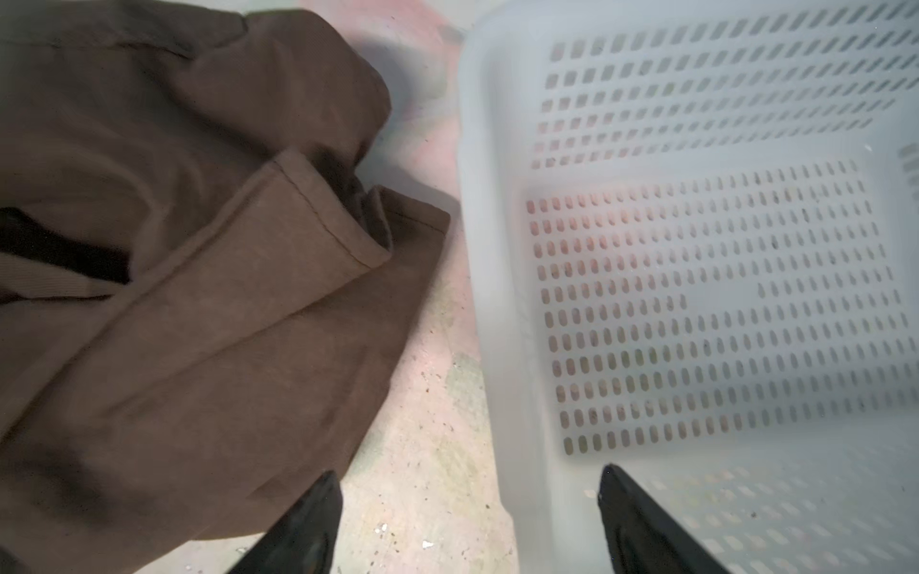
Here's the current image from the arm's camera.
- Does a leftward translation of the gripper move it toward the basket seen at (695, 273)? True or false?
- False
- Is the trousers seen at (175, 298) currently positioned left of the claw? True or false?
- True
- If the trousers seen at (175, 298) stays put, does the basket seen at (695, 273) need a nudge closer to the camera or farther from the camera to meet it?
- Closer
